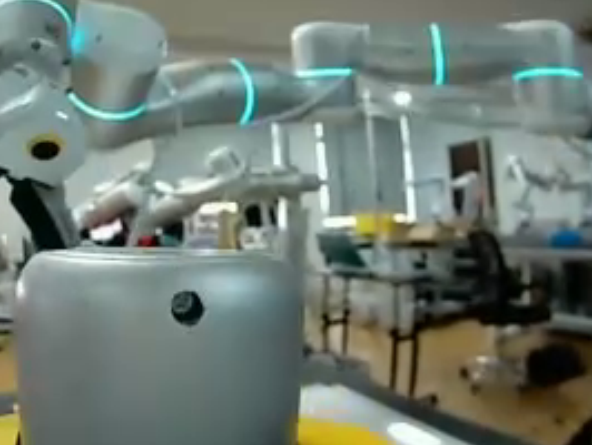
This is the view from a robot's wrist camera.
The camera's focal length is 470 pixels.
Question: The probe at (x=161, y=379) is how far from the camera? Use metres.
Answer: approximately 0.07 m

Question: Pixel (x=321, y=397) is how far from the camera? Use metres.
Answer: approximately 0.65 m

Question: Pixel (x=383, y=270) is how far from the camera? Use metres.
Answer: approximately 2.39 m

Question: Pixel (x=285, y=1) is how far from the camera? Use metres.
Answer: approximately 3.33 m

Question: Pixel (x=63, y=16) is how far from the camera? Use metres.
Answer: approximately 0.38 m

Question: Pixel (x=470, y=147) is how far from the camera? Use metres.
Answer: approximately 5.77 m

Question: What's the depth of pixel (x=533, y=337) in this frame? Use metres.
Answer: approximately 3.36 m

